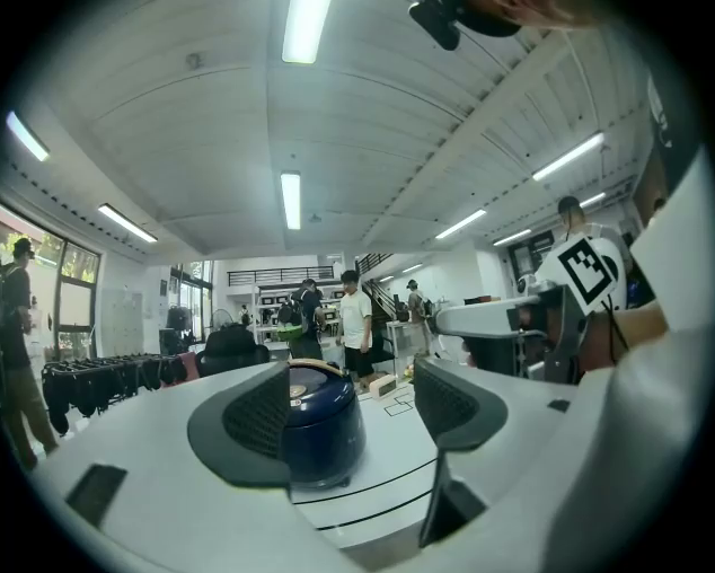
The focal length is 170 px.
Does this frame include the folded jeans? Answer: No
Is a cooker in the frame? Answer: Yes
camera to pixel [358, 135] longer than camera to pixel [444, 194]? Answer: No
